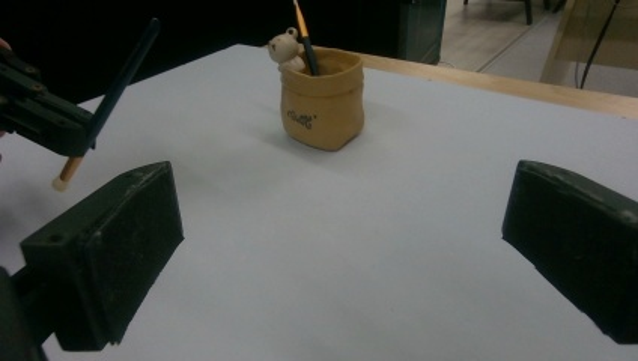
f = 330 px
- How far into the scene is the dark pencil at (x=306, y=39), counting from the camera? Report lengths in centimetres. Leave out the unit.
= 32.0
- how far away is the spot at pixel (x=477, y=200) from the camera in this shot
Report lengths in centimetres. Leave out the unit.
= 25.0
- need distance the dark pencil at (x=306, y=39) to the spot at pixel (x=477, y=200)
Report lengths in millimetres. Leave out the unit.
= 216
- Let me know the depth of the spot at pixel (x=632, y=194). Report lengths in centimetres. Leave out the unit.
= 23.9
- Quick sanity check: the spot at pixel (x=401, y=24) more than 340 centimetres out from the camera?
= Nope
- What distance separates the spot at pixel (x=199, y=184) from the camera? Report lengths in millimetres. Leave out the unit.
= 303
